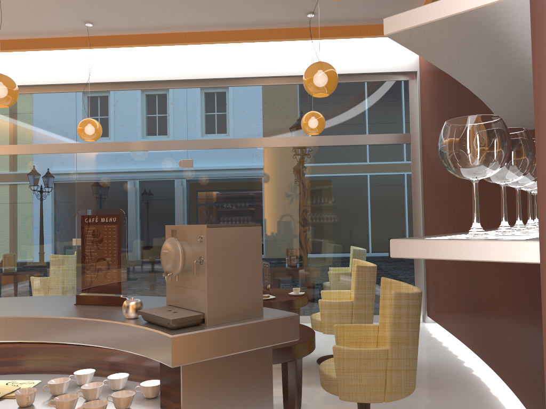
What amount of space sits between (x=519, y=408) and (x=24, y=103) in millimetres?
7152

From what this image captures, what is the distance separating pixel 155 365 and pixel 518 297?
2735 millimetres

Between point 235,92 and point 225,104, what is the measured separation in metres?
0.22

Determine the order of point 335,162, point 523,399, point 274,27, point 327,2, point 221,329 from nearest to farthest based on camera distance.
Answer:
point 221,329, point 523,399, point 327,2, point 274,27, point 335,162

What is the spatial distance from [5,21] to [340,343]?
561cm

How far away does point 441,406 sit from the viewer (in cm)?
362

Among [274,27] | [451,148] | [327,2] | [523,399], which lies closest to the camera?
[451,148]

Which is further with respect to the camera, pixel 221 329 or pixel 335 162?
pixel 335 162

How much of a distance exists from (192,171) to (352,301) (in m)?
3.31

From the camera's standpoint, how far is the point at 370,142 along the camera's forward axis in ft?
21.9

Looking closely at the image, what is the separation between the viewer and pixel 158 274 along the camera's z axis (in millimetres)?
6782

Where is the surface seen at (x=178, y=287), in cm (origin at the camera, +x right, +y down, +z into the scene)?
(-34, 30, 171)

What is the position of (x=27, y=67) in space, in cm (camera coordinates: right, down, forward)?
(-358, -200, 689)

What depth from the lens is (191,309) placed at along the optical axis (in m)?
1.65

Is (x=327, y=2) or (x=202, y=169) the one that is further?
(x=202, y=169)

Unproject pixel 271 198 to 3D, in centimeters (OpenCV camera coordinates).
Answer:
(-2, -8, 673)

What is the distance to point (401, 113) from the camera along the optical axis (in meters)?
6.68

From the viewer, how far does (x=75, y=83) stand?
22.5 feet

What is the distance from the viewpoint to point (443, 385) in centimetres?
407

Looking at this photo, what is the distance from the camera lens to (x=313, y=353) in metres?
5.14

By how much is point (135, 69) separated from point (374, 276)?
4.54 meters

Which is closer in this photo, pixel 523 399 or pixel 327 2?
pixel 523 399

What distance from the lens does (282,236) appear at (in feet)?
22.0
